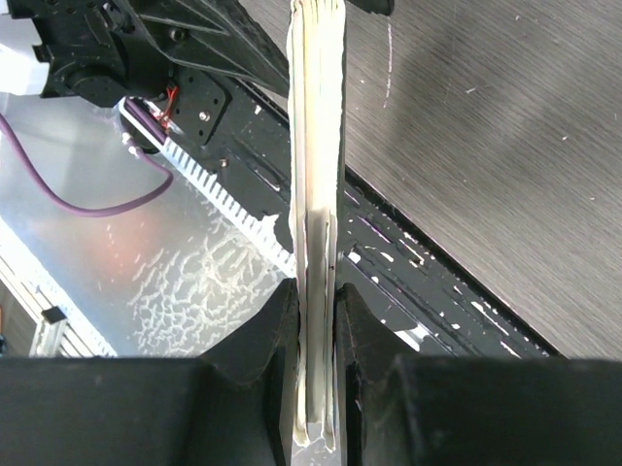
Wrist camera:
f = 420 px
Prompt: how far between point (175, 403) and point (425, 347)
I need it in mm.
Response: Just about 390 mm.

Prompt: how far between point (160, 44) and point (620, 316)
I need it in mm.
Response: Just about 361 mm.

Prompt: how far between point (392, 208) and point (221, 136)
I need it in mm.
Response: Just about 203 mm.

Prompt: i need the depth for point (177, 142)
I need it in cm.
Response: Maybe 49 cm.

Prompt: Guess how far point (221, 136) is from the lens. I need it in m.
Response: Looks like 0.46 m.

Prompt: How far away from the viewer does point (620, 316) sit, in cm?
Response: Close to 31 cm.

